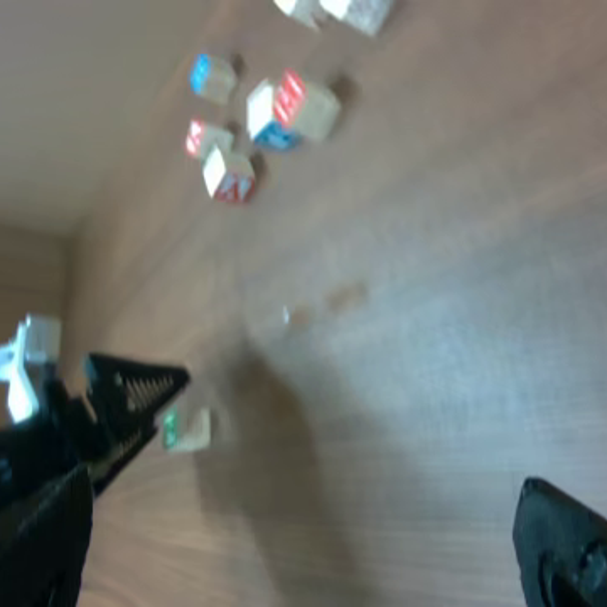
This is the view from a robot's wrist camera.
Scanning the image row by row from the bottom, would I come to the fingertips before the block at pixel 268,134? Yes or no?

yes

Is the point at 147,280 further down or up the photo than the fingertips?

up

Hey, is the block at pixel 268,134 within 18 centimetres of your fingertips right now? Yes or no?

no

